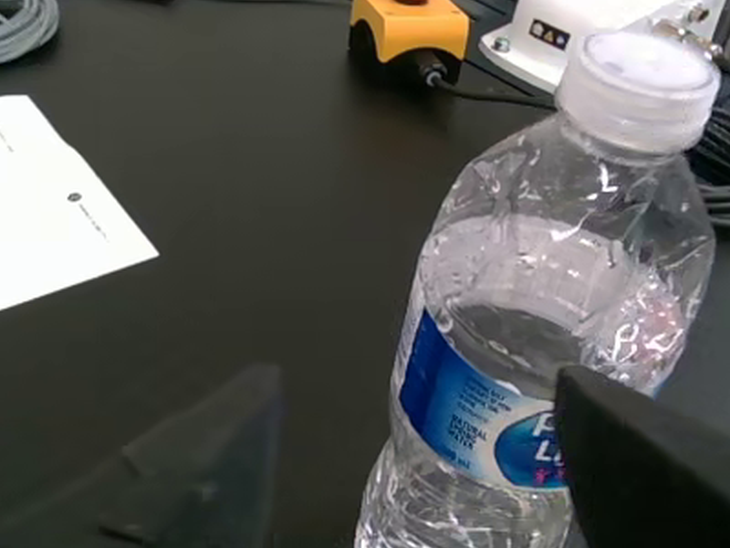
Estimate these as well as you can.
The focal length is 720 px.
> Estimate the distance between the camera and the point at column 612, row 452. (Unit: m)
0.086 meters
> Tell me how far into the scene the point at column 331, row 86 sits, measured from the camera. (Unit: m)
0.549 meters
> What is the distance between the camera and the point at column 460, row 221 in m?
0.156 meters
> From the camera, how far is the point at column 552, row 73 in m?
0.577 meters
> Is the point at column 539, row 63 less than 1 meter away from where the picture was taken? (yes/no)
yes
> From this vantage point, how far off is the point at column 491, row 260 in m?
0.147 meters
